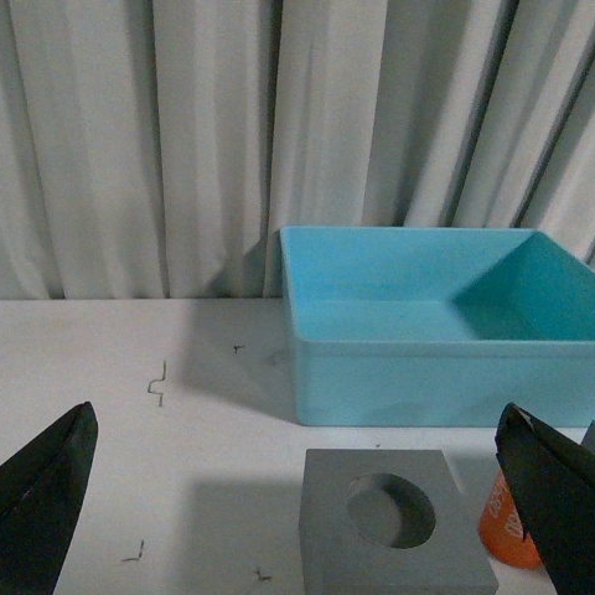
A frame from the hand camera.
Determine if the end effector, advanced 2.2 inches along its pointing direction, would still be short of the round-recess cube.
A: No
B: Yes
B

Looking at the image, how far left or right of the fingertips is the round-recess cube?
A: left by 3.1 inches
B: right by 3.1 inches
B

by how far is the round-recess cube above or below the gripper axis in the wrist cam image
A: down by 7.5 inches
B: up by 7.5 inches
A

